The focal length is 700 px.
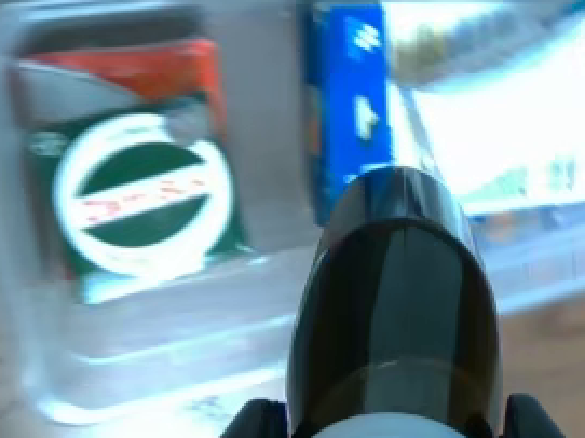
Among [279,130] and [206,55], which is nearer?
[206,55]

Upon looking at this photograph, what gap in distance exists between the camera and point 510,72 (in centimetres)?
28.2

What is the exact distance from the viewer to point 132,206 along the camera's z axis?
247 mm

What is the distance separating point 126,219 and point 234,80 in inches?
3.77

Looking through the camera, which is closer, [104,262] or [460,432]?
[460,432]

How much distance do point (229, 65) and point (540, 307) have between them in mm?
218

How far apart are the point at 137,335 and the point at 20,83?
12.4 cm

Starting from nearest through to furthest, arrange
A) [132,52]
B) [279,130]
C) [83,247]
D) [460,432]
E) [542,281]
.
[460,432] < [83,247] < [132,52] < [279,130] < [542,281]

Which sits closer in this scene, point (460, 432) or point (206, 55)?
point (460, 432)

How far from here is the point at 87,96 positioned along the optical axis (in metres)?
0.263

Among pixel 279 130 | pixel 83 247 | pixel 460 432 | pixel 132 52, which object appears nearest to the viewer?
pixel 460 432

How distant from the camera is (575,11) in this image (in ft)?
0.969

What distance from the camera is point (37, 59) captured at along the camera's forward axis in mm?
259

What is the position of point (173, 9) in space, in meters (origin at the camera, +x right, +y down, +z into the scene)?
(-0.050, -0.089, 0.301)

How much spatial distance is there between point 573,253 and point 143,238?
24.8 centimetres

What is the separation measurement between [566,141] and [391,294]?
0.263 metres

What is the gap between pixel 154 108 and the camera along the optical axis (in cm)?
24.6

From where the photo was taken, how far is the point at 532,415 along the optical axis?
0.275 ft

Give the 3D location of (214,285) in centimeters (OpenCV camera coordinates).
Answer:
(-3.5, 3.0, 33.1)

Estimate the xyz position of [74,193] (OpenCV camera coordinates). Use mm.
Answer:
(-71, -9, 242)

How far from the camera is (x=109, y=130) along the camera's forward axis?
0.794 ft

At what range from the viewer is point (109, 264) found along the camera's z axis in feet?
0.817

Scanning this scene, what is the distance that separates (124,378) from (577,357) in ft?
0.828
